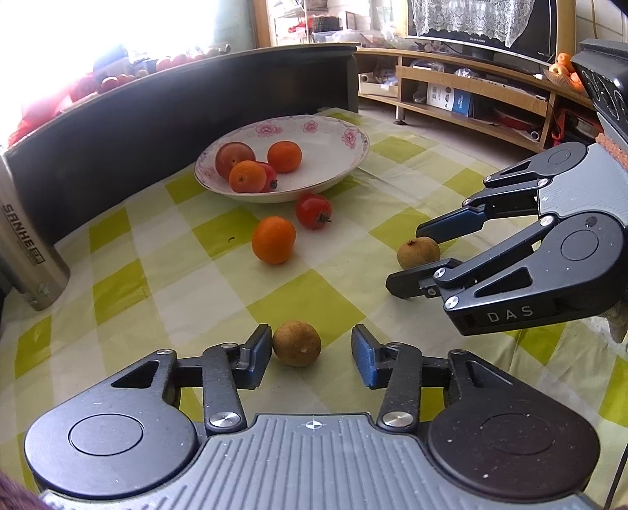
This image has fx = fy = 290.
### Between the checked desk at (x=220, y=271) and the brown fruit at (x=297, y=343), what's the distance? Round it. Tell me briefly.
The distance is about 10 cm.

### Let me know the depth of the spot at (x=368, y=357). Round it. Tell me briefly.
It's about 11 cm away.

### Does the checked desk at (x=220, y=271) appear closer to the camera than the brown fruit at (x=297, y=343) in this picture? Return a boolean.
False

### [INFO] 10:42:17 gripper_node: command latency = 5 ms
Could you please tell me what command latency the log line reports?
The log line reports a command latency of 5 ms.

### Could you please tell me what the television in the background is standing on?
A wooden TV stand

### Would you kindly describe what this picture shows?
Two black and grey grippers are at a table with a green and white checked cloth, one of them holding a small brown fruit, with a dish of fruit, more loose fruit and a metal flask nearby.

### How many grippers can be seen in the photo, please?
Two grippers

